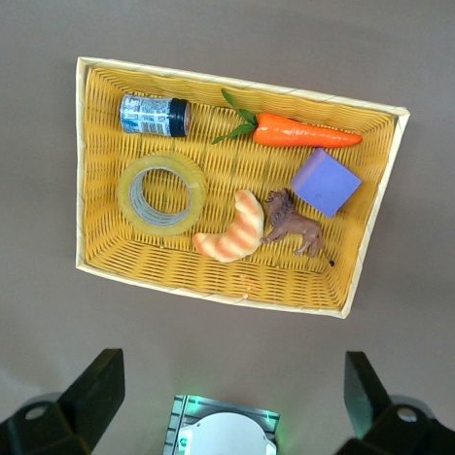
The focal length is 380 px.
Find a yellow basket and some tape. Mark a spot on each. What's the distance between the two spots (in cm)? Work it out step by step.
Yellow basket: pixel (241, 84), depth ≈ 42.9 cm
Tape: pixel (128, 194), depth ≈ 48.8 cm
Gap in the image plane ≈ 19.3 cm
Depth gap = 48.8 - 42.9 = 5.9 cm
Total distance = √(gap in the image plane² + depth gap²) = √(19.3² + 5.9²) = 20.2 cm
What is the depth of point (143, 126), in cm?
46.1
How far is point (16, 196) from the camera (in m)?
0.55
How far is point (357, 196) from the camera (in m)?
0.52
